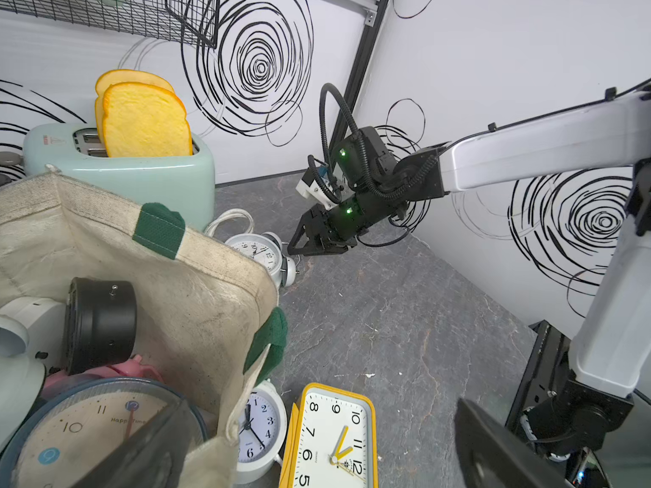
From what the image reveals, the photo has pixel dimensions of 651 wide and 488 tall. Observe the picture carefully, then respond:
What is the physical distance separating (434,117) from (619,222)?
0.426 m

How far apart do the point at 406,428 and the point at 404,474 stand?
0.175 feet

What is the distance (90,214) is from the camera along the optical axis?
0.239 metres

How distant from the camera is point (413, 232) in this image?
33.35 inches

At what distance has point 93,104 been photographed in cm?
47.9

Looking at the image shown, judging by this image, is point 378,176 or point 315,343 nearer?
point 378,176

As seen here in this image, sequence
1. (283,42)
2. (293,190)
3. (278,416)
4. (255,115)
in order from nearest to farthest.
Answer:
1. (278,416)
2. (283,42)
3. (255,115)
4. (293,190)

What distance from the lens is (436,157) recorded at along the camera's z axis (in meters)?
0.349

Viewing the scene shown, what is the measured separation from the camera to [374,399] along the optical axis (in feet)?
1.351

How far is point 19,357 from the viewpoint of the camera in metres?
0.215

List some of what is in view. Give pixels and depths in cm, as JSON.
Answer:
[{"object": "blue-rimmed clock", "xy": [94, 436], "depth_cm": 20.1}, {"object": "black cylinder", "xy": [102, 325], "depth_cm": 25.9}]

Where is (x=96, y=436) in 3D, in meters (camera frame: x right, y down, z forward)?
(-0.166, 0.131, 0.201)

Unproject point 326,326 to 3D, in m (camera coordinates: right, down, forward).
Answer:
(0.001, 0.131, 0.479)

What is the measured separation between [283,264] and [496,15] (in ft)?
2.121

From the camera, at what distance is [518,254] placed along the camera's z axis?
67.4 cm

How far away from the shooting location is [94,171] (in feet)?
1.141

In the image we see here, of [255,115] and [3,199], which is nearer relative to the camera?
[3,199]

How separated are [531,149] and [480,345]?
388 millimetres
